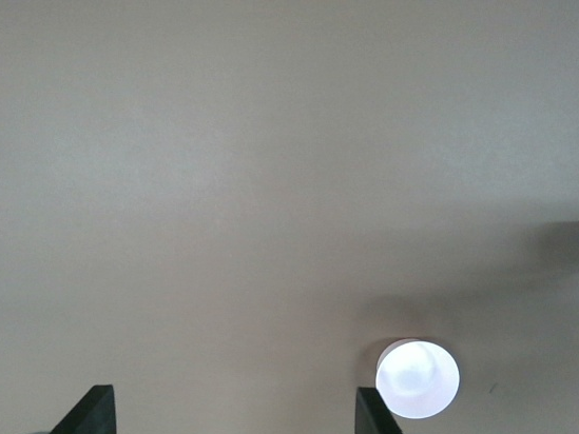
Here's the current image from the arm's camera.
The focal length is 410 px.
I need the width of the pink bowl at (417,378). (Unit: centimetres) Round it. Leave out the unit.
12
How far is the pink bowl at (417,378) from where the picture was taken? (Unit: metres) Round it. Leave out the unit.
0.62
